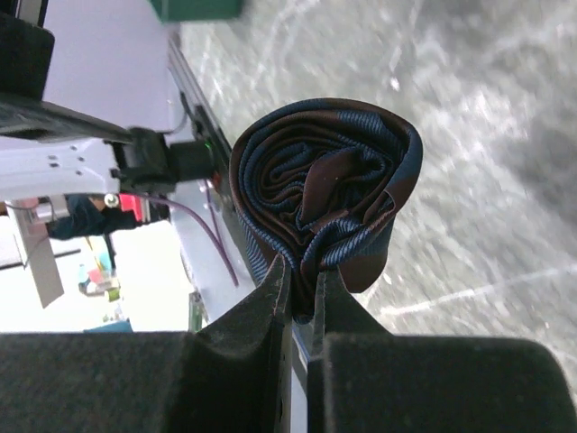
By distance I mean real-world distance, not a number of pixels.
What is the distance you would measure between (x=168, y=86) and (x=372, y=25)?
0.670 metres

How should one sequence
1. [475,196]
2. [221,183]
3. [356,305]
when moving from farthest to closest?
[221,183]
[475,196]
[356,305]

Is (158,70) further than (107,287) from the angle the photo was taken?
No

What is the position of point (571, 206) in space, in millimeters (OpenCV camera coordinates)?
(128, -5, 164)

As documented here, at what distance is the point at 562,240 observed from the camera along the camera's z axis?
17.1 cm

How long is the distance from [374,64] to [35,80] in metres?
0.203

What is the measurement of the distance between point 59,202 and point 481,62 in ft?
3.585

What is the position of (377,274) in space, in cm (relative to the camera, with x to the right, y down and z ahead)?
(3.2, 2.1, 13.9)

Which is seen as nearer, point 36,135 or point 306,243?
point 306,243

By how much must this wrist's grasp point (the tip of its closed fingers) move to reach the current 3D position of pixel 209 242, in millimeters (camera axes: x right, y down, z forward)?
(-161, 32, 636)

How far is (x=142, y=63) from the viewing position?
778 millimetres

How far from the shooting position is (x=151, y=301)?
2.560m

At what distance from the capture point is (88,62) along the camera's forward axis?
73.9 centimetres

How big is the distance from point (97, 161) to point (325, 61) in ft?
1.127

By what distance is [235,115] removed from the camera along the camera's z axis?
52.8cm

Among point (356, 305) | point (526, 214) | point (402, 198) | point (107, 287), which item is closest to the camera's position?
point (356, 305)

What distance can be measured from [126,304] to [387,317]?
2805mm

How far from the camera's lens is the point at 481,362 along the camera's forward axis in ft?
0.100

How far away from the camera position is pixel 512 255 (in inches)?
7.72

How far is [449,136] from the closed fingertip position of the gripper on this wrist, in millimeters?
127

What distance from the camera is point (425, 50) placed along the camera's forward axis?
222 millimetres

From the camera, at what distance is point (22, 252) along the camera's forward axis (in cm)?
96.7

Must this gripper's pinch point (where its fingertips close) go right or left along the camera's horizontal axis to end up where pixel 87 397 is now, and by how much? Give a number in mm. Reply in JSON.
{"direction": "left", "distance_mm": 24}

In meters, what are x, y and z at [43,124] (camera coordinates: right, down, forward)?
(-0.109, -0.041, 0.184)

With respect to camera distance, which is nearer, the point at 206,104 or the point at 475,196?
the point at 475,196

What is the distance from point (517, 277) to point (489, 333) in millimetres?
43

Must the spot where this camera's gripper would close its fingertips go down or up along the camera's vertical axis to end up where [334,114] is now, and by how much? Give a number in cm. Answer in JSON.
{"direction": "up", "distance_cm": 5.6}
